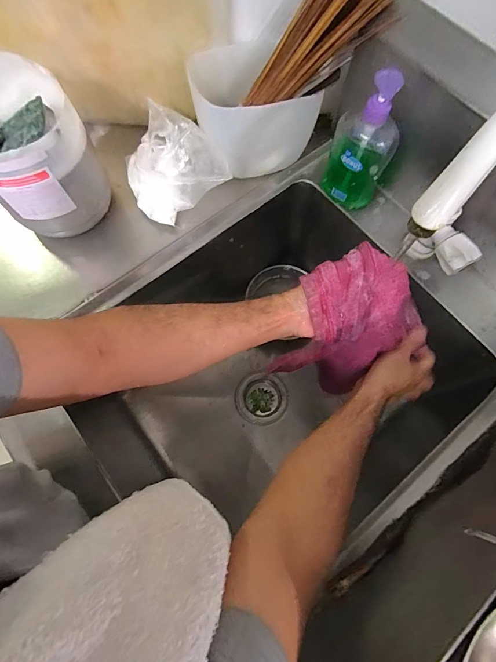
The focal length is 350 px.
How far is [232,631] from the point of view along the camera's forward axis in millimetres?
212

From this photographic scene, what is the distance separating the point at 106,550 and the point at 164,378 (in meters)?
0.199

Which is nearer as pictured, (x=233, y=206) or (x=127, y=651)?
(x=127, y=651)

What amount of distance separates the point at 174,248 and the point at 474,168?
0.392 meters

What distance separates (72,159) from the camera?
42.0 cm

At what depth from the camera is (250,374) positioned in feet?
2.590

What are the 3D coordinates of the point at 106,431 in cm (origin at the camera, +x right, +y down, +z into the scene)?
(-28.4, 20.2, 69.7)

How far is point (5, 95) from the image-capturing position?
0.437m

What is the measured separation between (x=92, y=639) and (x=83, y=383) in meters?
0.200

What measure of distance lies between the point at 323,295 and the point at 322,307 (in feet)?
0.045

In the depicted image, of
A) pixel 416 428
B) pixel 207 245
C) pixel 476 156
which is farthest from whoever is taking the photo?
pixel 416 428

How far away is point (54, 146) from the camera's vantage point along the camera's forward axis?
0.393 metres

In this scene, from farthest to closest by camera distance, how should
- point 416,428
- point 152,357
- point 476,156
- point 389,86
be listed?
1. point 416,428
2. point 389,86
3. point 152,357
4. point 476,156

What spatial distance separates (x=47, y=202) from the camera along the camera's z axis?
1.414ft

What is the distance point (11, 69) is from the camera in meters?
0.414

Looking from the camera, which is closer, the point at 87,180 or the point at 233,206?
the point at 87,180

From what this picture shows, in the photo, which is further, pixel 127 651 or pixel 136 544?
pixel 136 544

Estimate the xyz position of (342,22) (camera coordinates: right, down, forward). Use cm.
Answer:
(11.1, -36.4, 41.0)

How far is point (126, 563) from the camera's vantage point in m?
0.183

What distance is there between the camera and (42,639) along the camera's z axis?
0.420 ft

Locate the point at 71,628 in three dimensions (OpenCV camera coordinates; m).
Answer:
(-0.070, 0.117, 0.137)

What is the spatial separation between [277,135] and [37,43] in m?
0.363

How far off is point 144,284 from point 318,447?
0.339 m
